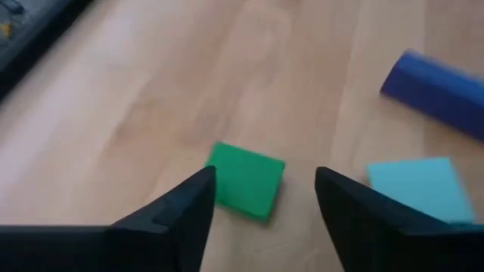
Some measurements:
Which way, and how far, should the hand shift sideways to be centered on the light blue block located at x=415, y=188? right 0.066 metres
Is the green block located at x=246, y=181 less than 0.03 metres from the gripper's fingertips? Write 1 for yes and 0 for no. 1
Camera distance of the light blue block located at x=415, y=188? roughly 0.108 metres
